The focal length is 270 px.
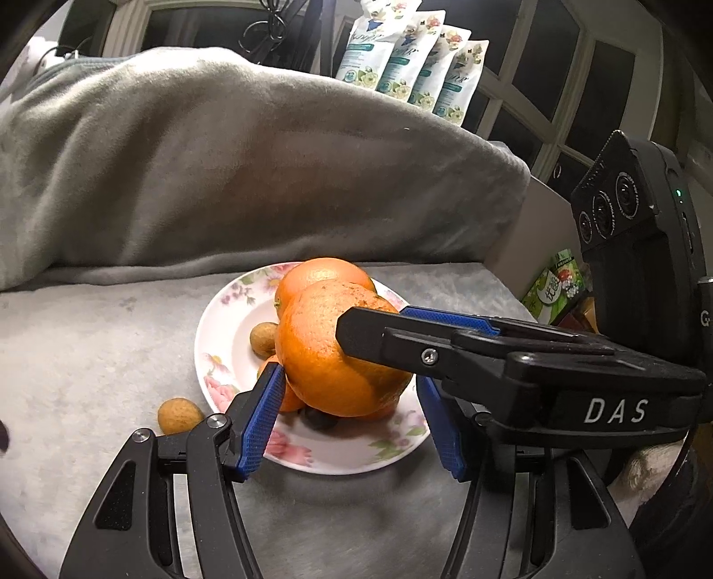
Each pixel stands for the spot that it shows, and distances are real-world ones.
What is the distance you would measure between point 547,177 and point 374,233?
75.61 inches

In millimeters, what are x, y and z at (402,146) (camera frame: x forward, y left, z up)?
(248, -52, 153)

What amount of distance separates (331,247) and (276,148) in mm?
133

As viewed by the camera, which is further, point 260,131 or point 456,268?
point 456,268

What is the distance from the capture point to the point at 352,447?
0.467ft

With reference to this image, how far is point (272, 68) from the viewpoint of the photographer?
16.3 centimetres

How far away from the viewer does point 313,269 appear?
186mm

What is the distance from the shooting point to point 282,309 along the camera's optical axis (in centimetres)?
18.4

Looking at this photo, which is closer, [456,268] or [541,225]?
[456,268]

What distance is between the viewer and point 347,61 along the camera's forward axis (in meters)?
0.321

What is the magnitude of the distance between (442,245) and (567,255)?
50.3cm

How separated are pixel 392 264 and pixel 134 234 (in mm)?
304

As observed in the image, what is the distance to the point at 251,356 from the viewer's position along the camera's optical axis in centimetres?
18.4

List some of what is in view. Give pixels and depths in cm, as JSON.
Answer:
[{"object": "tan longan", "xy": [263, 339], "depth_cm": 18.0}, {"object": "loose longan", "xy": [178, 414], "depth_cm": 12.2}]

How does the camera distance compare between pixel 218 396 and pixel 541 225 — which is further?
pixel 541 225

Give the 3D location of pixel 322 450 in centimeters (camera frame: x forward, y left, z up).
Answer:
(13.4, 1.6, -8.6)

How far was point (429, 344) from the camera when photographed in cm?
7.6

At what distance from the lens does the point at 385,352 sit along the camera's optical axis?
0.281 feet
